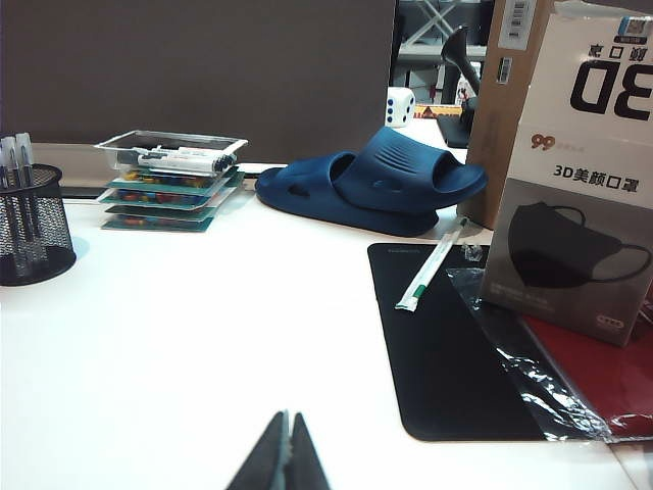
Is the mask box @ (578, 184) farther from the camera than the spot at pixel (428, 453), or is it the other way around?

The mask box @ (578, 184)

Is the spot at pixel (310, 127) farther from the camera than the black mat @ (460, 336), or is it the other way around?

The spot at pixel (310, 127)

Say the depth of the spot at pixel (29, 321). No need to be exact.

0.41 m

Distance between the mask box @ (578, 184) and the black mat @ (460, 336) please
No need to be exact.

0.15 m

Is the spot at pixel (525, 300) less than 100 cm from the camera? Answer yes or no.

Yes

